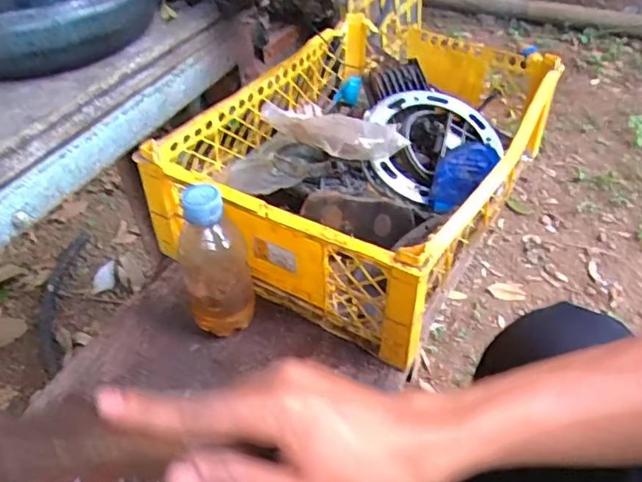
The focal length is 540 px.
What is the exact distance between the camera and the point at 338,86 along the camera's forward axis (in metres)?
0.79

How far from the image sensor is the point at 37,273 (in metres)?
1.14

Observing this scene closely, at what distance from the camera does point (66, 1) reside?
0.47 meters

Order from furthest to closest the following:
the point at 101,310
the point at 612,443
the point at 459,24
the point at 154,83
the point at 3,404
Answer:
1. the point at 459,24
2. the point at 101,310
3. the point at 3,404
4. the point at 154,83
5. the point at 612,443

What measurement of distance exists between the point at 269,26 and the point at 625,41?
1.01 metres

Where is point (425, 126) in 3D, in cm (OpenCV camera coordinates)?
(13.8, -15.1, 71.4)

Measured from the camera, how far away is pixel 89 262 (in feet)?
3.83

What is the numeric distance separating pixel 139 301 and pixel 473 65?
1.638 feet

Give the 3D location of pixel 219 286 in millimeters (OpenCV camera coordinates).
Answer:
(-92, 41, 491)

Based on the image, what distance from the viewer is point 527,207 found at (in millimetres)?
1243

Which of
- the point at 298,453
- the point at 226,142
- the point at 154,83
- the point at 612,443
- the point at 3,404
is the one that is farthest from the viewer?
the point at 3,404

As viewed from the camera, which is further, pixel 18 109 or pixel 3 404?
pixel 3 404

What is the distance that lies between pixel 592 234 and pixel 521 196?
0.18 m

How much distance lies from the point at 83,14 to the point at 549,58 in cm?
50.4

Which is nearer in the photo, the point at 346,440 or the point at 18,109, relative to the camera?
the point at 346,440

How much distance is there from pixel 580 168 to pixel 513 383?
1135 mm

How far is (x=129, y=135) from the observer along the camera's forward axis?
53.5cm

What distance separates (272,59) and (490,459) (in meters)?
1.12

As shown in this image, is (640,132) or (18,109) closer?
(18,109)

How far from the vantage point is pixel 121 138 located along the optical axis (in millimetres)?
528

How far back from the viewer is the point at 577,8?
5.120 feet

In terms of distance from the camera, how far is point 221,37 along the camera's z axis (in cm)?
63.2

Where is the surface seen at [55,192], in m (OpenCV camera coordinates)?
(-0.231, -0.042, 0.477)
